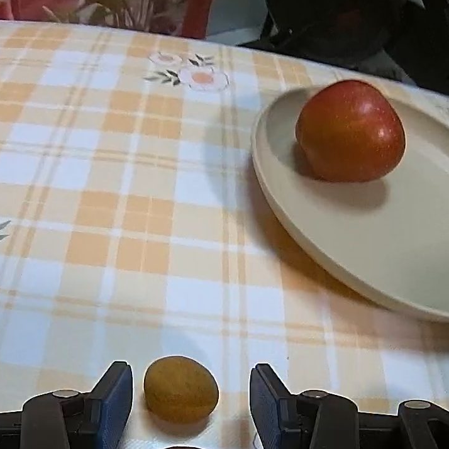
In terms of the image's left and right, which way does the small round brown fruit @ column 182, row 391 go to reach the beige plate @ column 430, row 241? right
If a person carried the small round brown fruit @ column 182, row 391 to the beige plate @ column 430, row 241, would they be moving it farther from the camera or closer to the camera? farther
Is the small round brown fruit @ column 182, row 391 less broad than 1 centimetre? no
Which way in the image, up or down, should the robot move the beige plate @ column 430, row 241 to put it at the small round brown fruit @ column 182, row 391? down
